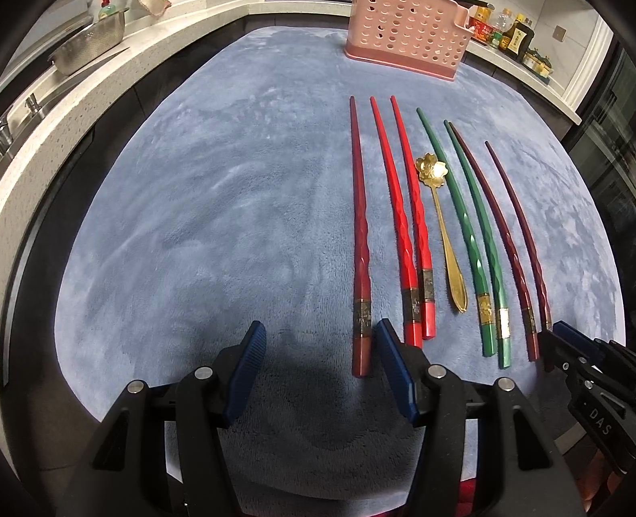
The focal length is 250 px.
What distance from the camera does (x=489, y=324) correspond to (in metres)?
0.12

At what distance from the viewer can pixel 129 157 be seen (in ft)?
0.56

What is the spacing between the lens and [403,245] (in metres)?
0.14

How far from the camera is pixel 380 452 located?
0.10 m

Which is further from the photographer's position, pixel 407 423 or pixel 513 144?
pixel 513 144

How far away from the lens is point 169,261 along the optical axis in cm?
13.2

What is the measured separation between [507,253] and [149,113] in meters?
0.48

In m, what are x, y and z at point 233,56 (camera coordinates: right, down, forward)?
(-0.129, -0.309, 0.267)

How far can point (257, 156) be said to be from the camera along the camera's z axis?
169 mm

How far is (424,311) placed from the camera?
126mm

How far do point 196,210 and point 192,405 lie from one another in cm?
12.4

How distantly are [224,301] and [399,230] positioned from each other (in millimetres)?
111

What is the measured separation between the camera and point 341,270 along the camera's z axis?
0.14m

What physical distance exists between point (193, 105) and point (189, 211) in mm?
152

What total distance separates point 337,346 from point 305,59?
13.76 inches

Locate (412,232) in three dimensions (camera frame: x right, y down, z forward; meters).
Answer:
(0.061, -0.016, 0.151)

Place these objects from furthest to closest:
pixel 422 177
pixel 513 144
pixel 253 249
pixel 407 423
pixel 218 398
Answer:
1. pixel 513 144
2. pixel 422 177
3. pixel 253 249
4. pixel 407 423
5. pixel 218 398

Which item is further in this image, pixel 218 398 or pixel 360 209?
pixel 360 209

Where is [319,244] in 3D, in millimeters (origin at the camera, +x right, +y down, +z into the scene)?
(1, -8, 142)

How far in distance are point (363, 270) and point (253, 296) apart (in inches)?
2.42

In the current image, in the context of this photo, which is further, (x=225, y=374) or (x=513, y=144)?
(x=513, y=144)

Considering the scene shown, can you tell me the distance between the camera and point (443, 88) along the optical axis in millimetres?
263

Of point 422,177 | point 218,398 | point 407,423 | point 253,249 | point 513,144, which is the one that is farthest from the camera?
point 513,144
